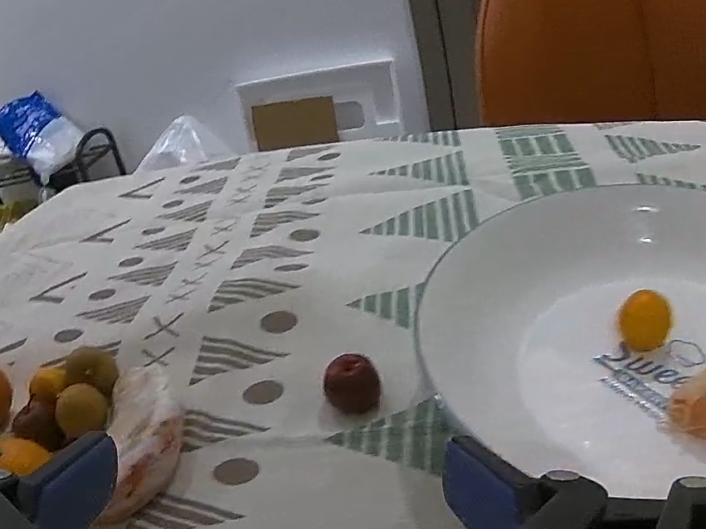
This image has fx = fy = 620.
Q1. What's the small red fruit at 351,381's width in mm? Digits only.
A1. 24

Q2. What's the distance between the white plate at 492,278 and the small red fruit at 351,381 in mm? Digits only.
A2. 81

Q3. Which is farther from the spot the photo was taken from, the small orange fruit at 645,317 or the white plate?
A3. white plate

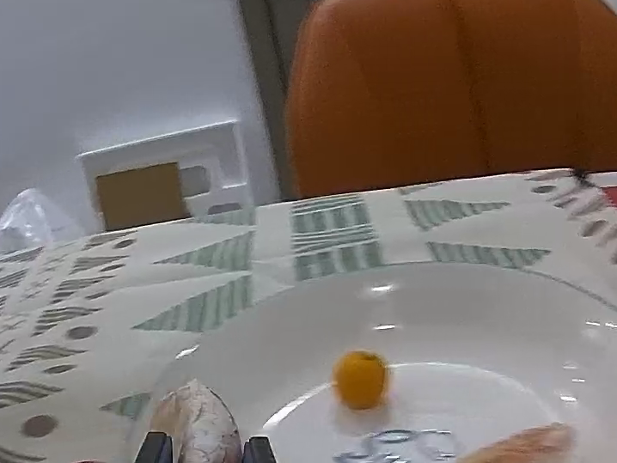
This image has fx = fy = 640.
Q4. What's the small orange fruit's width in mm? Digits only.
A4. 24

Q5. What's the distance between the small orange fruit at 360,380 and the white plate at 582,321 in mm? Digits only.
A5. 101

